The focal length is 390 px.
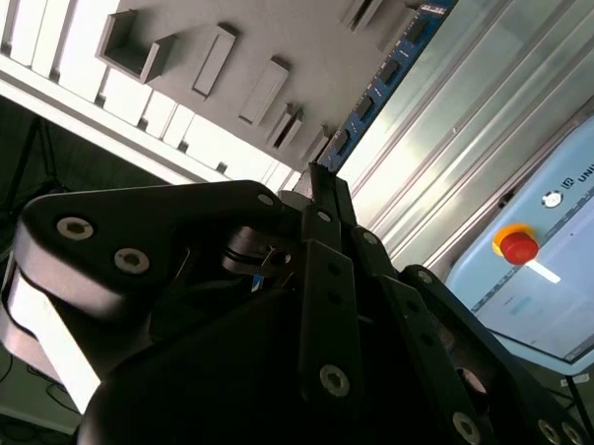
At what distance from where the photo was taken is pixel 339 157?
165mm

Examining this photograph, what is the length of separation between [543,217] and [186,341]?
14.59 inches

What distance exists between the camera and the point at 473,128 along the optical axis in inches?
13.44

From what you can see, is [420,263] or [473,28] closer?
[473,28]

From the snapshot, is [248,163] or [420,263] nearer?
[248,163]

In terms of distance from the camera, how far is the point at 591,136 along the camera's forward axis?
307 mm

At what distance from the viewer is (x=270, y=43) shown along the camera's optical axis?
0.991ft

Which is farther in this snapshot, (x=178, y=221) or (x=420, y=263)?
(x=420, y=263)

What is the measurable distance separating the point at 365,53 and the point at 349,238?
227mm

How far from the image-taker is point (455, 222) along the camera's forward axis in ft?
1.28

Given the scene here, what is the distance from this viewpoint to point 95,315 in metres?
0.07

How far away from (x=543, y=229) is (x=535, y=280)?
0.06m

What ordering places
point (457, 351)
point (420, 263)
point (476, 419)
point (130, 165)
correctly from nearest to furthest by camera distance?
point (476, 419)
point (457, 351)
point (420, 263)
point (130, 165)

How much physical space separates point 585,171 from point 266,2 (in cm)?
29.3

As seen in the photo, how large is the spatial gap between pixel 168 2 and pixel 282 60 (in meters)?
0.09

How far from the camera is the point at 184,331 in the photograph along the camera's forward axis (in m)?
0.07

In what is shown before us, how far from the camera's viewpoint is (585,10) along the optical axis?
0.29 metres

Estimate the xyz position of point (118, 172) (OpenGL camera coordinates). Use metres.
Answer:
(-0.570, 0.159, -1.237)

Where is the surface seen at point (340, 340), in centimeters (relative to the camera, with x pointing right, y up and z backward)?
(0.8, -2.3, -7.5)

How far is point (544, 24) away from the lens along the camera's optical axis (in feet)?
0.97

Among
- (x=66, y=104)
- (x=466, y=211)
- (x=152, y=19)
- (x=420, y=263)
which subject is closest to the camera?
(x=152, y=19)

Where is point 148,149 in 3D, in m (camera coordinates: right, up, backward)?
(-0.139, 0.069, -0.363)

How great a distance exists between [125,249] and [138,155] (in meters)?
0.32
